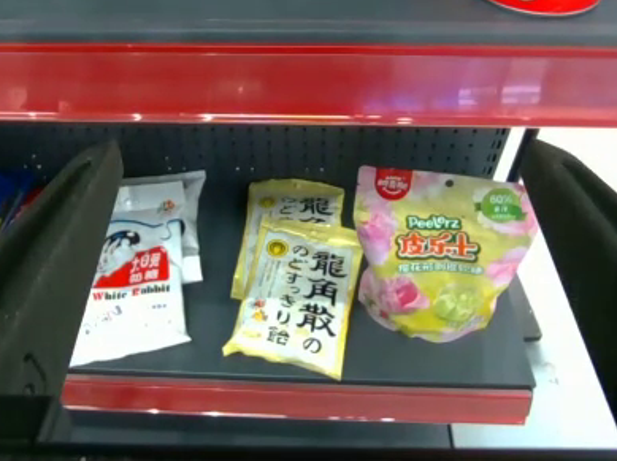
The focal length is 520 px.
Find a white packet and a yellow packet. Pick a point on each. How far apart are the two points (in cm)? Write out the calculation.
White packet: pixel (134, 312), depth: about 60.1 cm
Yellow packet: pixel (306, 260), depth: about 64.9 cm
Gap in the image plane: about 20.8 cm
Depth gap = 64.9 - 60.1 = 4.8 cm
Total distance = sqrt(gap in the image plane^2 + depth gap^2) = sqrt(20.8^2 + 4.8^2) = 21.3 cm
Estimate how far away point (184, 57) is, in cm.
25.4
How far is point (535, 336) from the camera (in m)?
1.198
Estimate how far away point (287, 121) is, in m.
0.264
